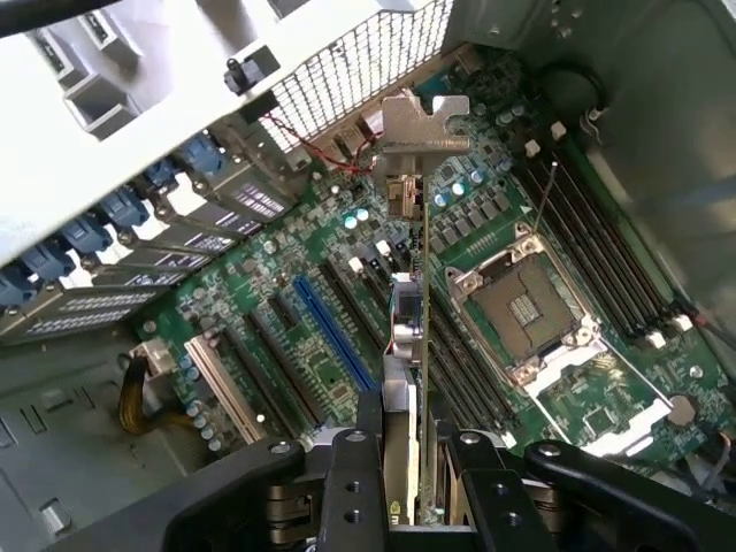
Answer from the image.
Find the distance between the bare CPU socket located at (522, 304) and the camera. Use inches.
11.9 inches

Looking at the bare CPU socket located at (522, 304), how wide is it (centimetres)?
4.8 centimetres

